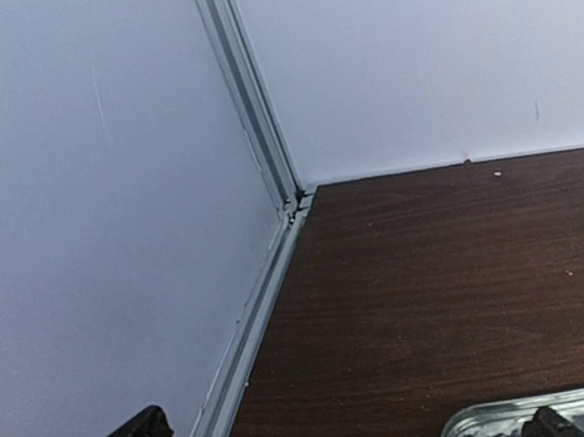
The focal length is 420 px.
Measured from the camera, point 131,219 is 28.8 cm away.
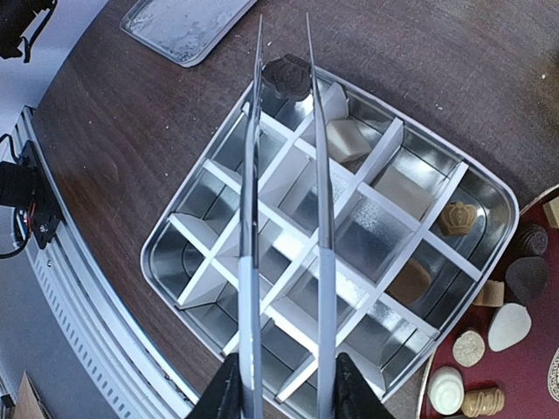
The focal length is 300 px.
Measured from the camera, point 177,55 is 27.6 cm away.
